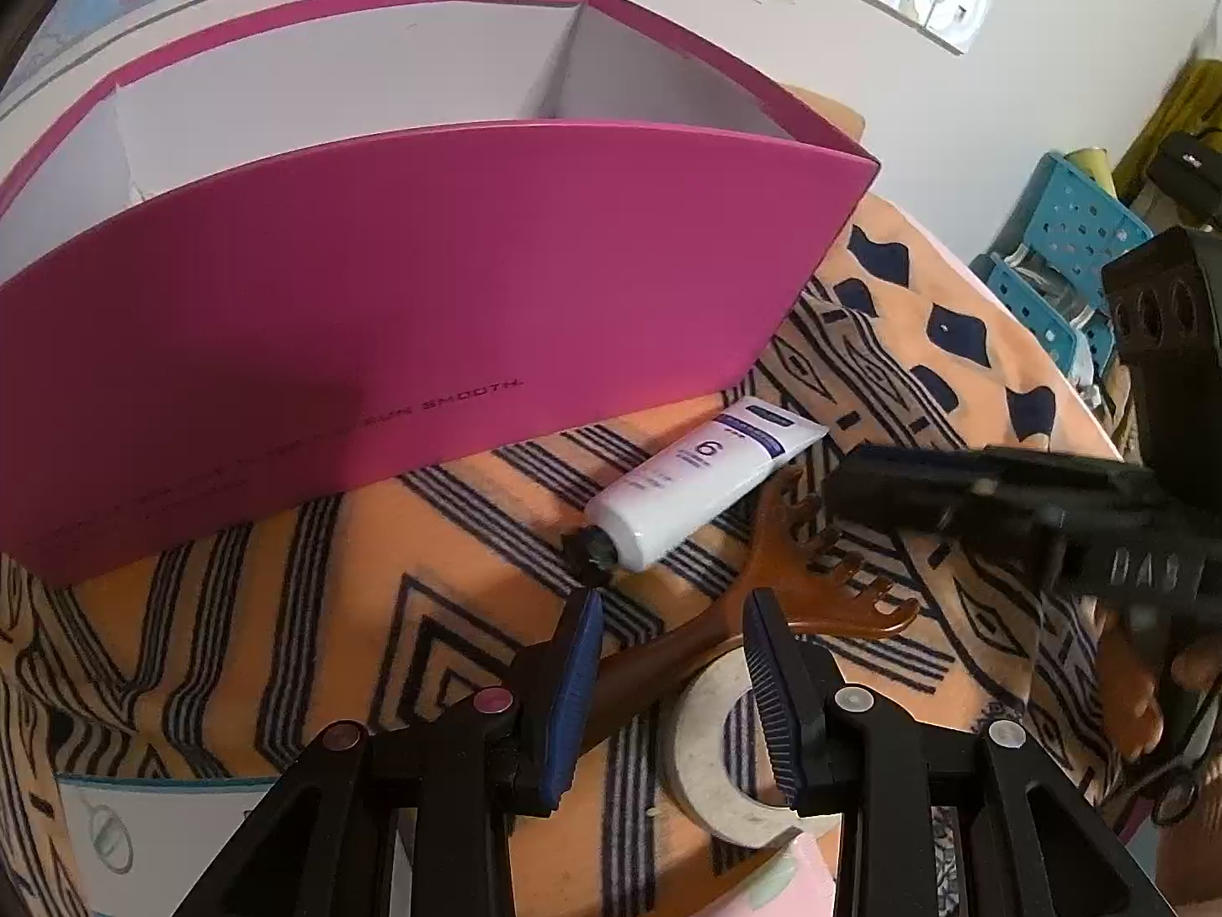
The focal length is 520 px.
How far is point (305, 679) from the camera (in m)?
0.102
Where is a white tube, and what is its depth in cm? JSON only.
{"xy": [693, 479], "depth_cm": 14.9}
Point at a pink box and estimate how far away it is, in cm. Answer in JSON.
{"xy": [346, 240], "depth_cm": 7.3}
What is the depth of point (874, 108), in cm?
39.6
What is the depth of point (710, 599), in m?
0.151
